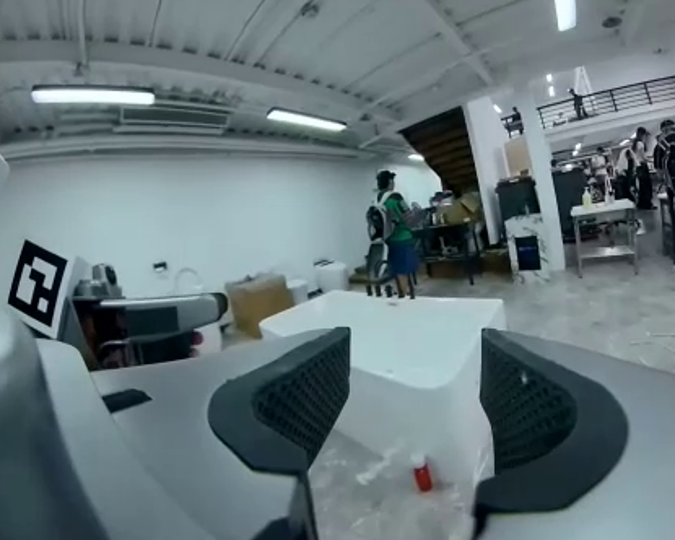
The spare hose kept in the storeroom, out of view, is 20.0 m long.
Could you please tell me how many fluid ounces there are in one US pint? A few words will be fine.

16 US fluid ounces

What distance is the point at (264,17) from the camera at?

1.39 m.

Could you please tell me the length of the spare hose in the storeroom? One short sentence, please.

The spare hose is 20.0 m long.

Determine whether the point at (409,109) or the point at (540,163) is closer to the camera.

The point at (540,163).

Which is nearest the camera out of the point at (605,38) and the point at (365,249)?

The point at (605,38).

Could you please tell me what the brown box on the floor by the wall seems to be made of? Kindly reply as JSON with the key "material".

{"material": "cardboard"}

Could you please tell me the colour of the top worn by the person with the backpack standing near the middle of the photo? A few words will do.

Green

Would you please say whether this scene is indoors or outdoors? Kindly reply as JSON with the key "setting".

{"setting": "indoors"}

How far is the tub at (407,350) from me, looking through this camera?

1.05 m.

